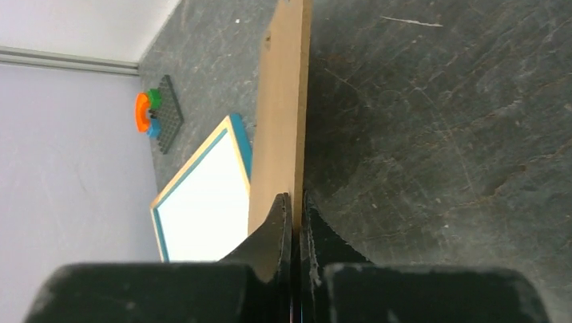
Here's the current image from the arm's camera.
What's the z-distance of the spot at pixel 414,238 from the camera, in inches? 13.1 in.
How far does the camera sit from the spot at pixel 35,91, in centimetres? 82.9 cm.
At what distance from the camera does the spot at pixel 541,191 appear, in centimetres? 24.8 cm.
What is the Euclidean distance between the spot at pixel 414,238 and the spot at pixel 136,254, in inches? 29.5 in.
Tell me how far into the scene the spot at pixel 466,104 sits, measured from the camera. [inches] 11.3 in.
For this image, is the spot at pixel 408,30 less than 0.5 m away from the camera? Yes.
